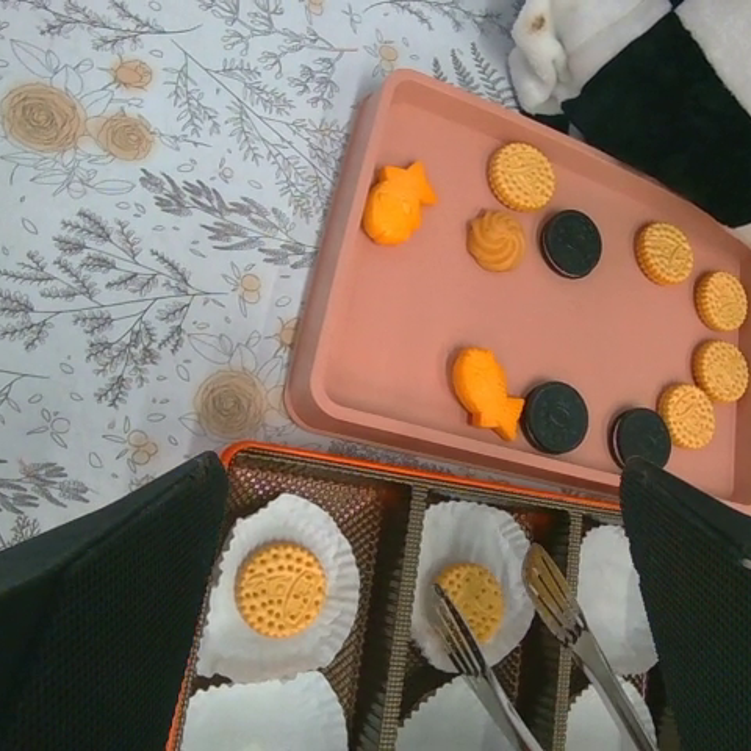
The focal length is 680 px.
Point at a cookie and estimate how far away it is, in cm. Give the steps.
Pixel: (471, 596)
Edge pixels: (454, 563), (498, 626)
Size in the image = √((498 − 454)² + (626 − 563)²) = 77 px
True size ≈ 4.7 cm
Depth = focal length × true size ÷ size in the image = 680 × 4.7 ÷ 77 = 41.5 cm
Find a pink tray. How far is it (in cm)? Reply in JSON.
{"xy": [395, 337], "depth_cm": 40.4}
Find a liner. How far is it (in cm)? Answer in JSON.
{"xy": [468, 540], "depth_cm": 41.1}
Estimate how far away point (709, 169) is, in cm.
43.9
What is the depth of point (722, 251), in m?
0.527
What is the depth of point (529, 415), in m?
0.419
